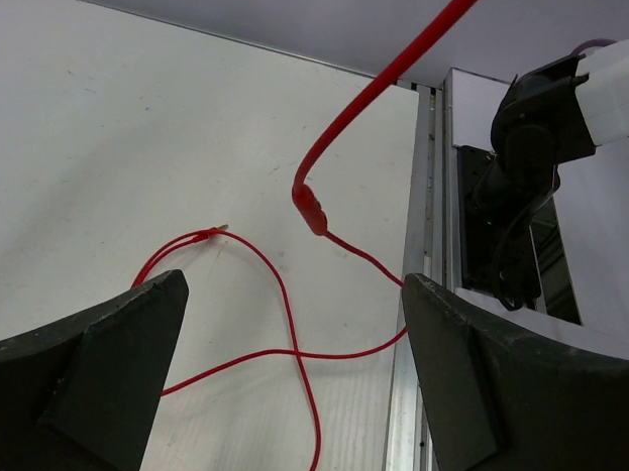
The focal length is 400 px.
Tell me which of pixel (238, 116) and pixel (537, 166) sits nearer to the lens. Answer: Pixel (537, 166) is closest.
Is pixel (449, 440) set back farther from the camera than pixel (422, 8)? Yes or no? Answer: No.
Relative to the camera, is pixel (384, 56) farther off than pixel (24, 279)? Yes or no? Answer: Yes.
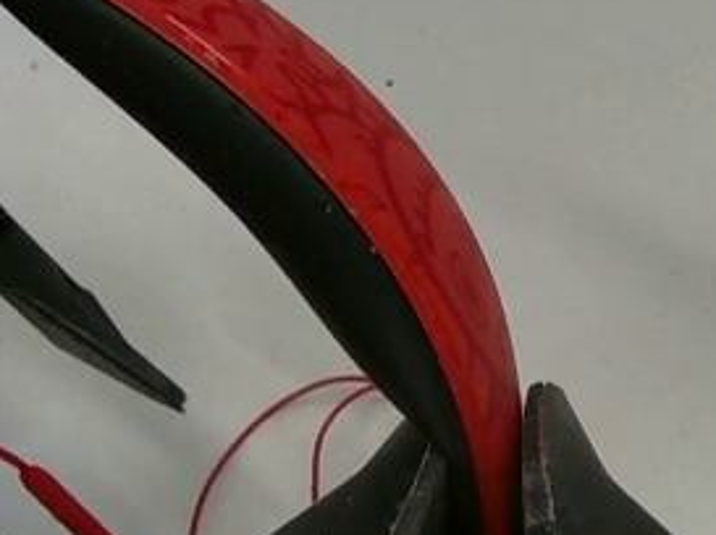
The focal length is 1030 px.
Tell me which of pixel (625, 14) and pixel (620, 407) sits nearer to the lens. Answer: Pixel (620, 407) is closest.
